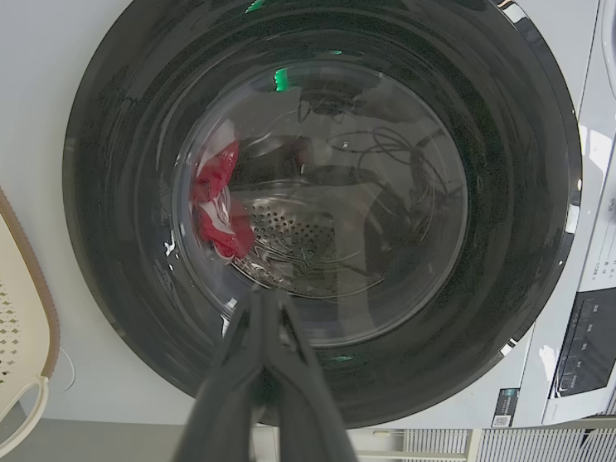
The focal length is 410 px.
Please tell me the depth of point (125, 152) as seen from the camera. Answer in inches. Round it.
roughly 13 inches
Determine the additional camera distance of point (287, 164) over point (114, 153). Answer in inches. Round it.
roughly 3 inches
Point (353, 350) and point (572, 225): which of them is farther from the lens?
point (353, 350)
From where this photo was taken, how far away is point (393, 264) in inches? Round it.
roughly 17 inches
Please determine how far apart point (353, 350) and point (287, 164) are. Answer in inches. Round it.
roughly 8 inches
